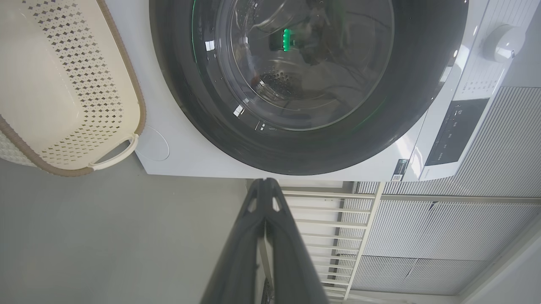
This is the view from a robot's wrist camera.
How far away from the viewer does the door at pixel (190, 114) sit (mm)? The camera is 380 millimeters from the door at pixel (190, 114).
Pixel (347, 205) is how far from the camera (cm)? The depth is 155.5 centimeters.
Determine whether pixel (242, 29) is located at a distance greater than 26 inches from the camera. no
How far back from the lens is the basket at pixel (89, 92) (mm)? About 390 millimeters from the camera.
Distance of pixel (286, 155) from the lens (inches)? Somewhere near 16.4 inches.
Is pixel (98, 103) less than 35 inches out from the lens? yes
